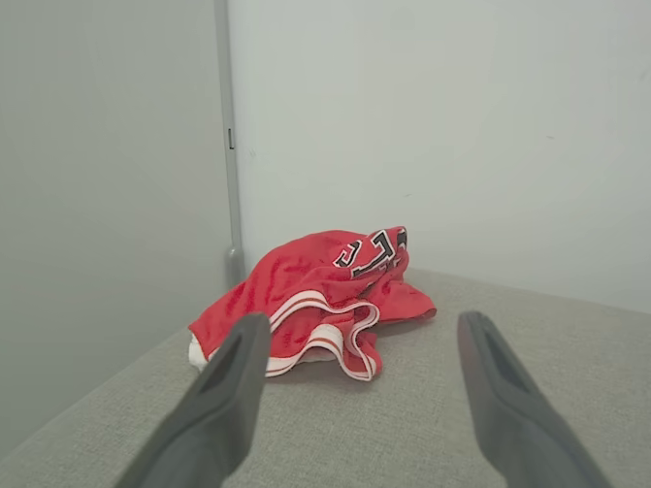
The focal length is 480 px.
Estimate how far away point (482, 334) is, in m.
0.09
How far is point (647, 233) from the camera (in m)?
0.68
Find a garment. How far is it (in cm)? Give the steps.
Location: (329, 287)
Opposite edges: (202, 314), (431, 301)
Size in pixels = √((431 - 202)² + (314 - 301)²) = 229 px
Physical size ≈ 20.4 cm
Distance from the camera = focal length × physical size / size in pixels = 480 × 20.4 / 229 = 42.8 cm
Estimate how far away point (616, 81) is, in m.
0.62
